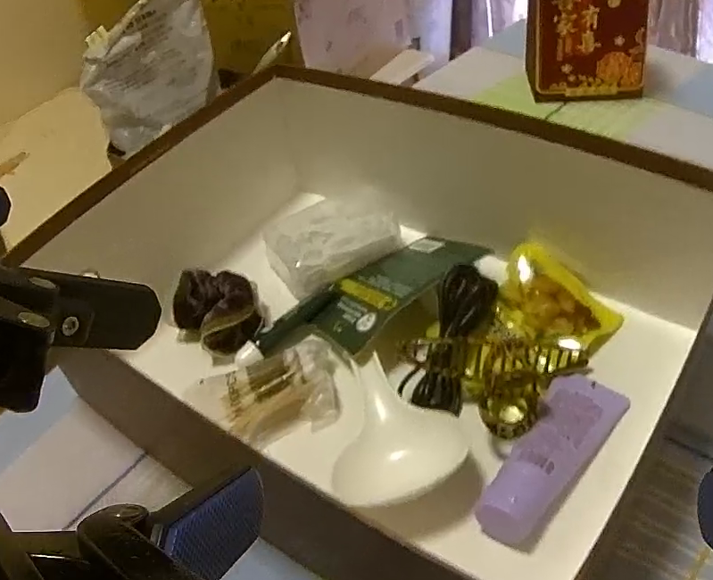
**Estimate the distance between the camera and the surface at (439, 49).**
That's 1730 mm.

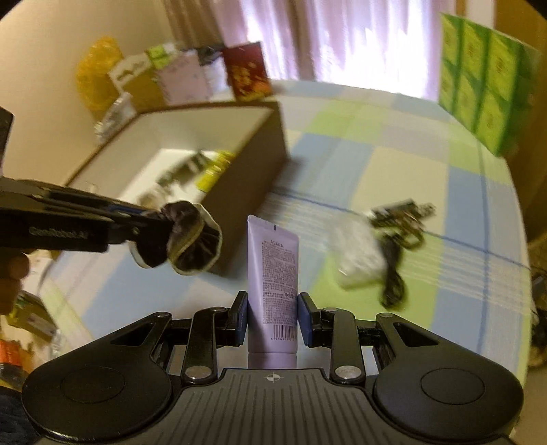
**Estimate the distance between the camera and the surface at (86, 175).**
That's 394 mm.

